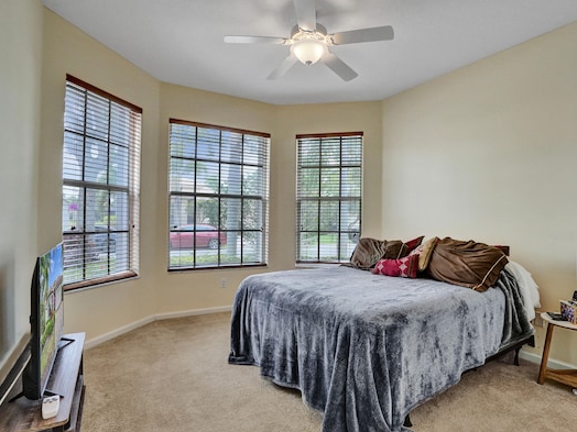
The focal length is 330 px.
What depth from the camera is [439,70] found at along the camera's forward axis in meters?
3.50

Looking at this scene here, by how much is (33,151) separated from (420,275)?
3.19 meters

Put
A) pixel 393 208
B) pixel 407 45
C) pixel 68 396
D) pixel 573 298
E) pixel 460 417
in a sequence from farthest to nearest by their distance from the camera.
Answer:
pixel 393 208 > pixel 407 45 > pixel 573 298 > pixel 460 417 > pixel 68 396

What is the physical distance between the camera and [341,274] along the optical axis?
10.1ft

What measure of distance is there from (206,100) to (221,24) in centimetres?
158

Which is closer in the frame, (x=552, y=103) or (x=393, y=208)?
(x=552, y=103)

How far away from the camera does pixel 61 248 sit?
2068 millimetres

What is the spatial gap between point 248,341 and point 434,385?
57.6 inches

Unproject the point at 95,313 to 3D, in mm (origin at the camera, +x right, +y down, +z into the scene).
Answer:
(-1800, 915, 3197)

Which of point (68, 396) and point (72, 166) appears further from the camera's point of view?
point (72, 166)

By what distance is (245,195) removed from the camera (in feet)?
14.7

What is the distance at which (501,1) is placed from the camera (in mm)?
2330

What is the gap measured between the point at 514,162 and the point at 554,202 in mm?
500

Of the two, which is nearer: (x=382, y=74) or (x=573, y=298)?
(x=573, y=298)

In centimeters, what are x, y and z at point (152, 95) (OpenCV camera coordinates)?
(-154, -138, 386)

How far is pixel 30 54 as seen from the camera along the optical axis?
7.45ft

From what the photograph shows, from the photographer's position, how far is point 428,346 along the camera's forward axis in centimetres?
195

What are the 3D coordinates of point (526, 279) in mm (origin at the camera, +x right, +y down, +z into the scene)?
(1948, 521, 2647)

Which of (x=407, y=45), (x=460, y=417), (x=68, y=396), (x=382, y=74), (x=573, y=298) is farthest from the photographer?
(x=382, y=74)

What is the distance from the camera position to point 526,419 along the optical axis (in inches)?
77.9

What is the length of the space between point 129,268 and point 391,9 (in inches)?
139

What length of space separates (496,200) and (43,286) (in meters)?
3.50

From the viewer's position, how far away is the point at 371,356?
1.77 m
